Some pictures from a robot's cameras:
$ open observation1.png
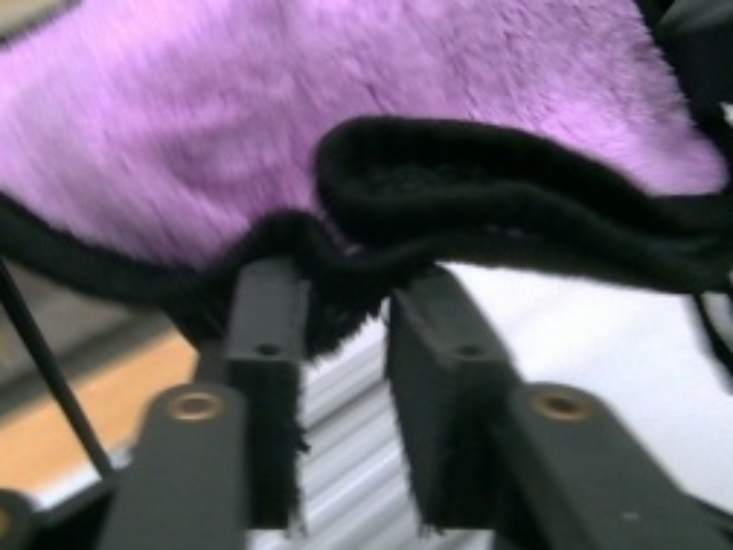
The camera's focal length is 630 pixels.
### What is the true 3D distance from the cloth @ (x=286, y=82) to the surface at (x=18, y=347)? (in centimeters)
about 149.7 centimetres

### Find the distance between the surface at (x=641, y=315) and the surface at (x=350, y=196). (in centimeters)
about 39.5 centimetres

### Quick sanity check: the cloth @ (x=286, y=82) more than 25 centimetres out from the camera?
no

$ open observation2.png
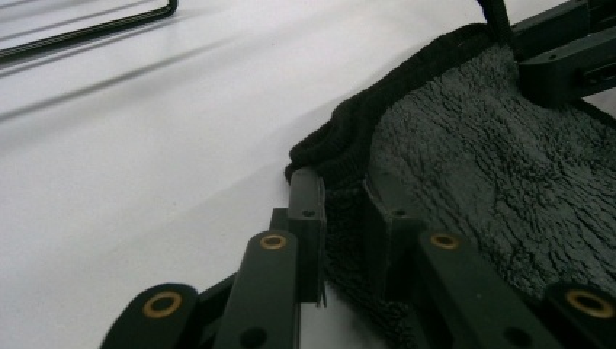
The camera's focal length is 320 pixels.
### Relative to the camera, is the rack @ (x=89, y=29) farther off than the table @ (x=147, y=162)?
yes

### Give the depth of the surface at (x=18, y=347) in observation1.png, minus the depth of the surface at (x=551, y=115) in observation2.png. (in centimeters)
125.4 centimetres

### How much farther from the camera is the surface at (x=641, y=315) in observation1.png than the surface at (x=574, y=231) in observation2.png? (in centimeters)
36.3 centimetres

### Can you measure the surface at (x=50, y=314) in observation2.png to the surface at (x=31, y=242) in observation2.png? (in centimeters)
about 2.4 centimetres

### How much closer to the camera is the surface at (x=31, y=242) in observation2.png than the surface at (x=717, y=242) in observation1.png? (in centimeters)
3.3 centimetres

